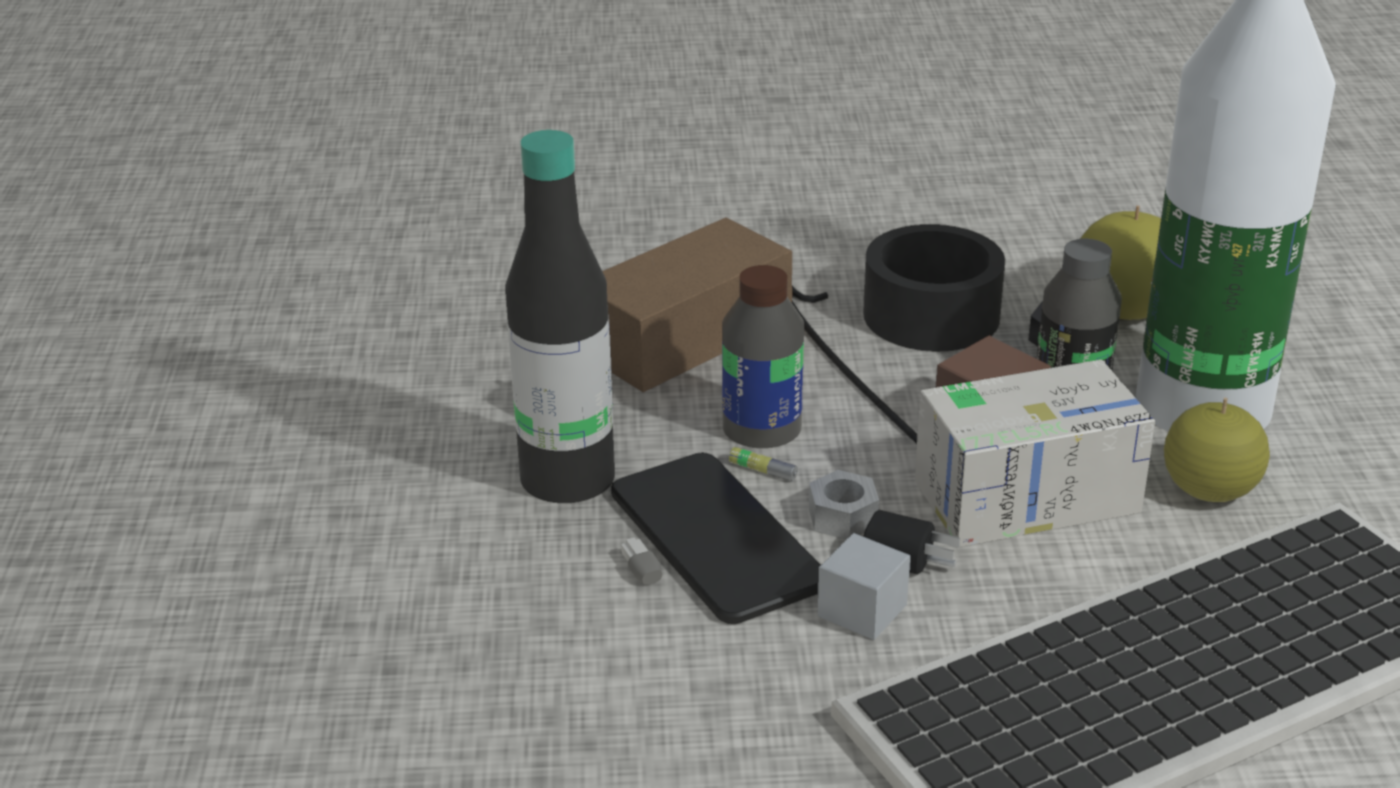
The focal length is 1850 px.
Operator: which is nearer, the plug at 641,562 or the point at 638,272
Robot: the plug at 641,562
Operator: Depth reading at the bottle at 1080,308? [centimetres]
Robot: about 117.7 centimeters
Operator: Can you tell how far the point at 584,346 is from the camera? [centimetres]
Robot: about 108.5 centimeters
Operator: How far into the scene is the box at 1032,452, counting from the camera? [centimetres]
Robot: about 107.7 centimeters
